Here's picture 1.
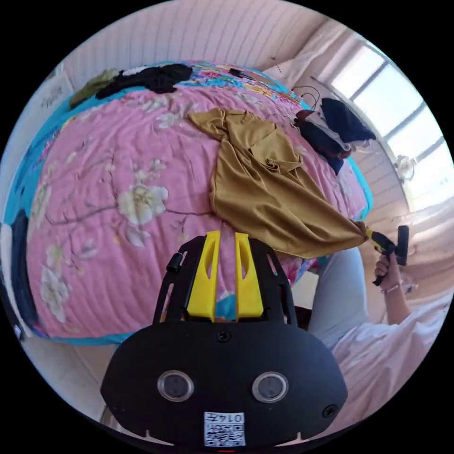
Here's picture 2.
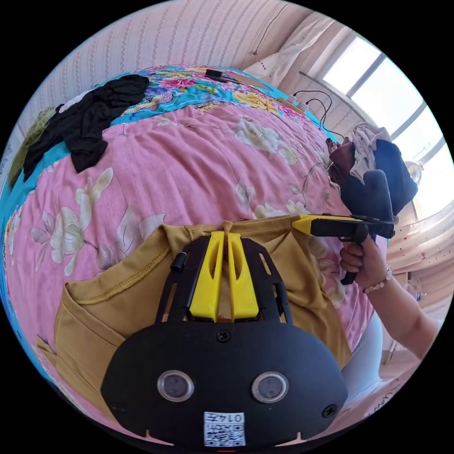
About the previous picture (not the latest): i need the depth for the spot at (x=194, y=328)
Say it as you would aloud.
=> Five centimetres.
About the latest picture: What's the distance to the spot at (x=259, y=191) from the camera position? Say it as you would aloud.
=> Twenty-four centimetres.
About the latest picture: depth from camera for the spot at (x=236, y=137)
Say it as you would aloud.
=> Twenty-six centimetres.
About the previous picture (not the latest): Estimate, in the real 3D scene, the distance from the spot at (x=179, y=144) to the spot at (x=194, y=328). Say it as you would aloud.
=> Forty centimetres.
